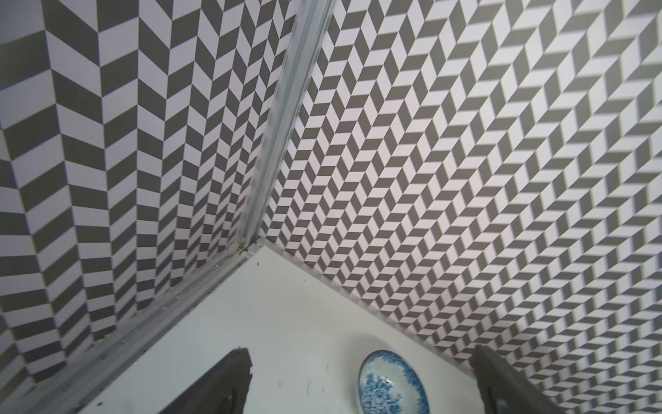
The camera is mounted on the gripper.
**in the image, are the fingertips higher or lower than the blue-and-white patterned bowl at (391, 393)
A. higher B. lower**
A.

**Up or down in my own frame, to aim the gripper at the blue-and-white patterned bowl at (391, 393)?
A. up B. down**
B.

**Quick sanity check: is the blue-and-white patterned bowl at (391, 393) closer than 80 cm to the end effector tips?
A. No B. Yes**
B.

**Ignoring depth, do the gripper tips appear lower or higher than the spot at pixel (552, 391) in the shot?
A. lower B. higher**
B.

